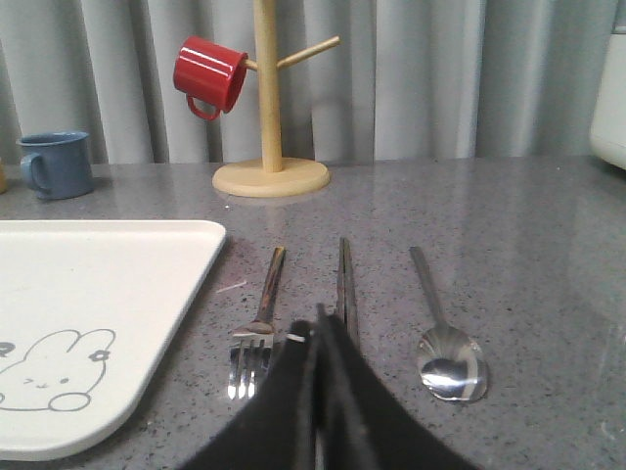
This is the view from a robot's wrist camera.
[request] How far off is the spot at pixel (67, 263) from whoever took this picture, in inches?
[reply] 15.6in.
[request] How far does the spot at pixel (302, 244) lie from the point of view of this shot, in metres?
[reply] 0.426m.
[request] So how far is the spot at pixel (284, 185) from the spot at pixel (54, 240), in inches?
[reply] 9.6in.
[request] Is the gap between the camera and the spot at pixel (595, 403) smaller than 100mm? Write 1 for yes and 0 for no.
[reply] 0
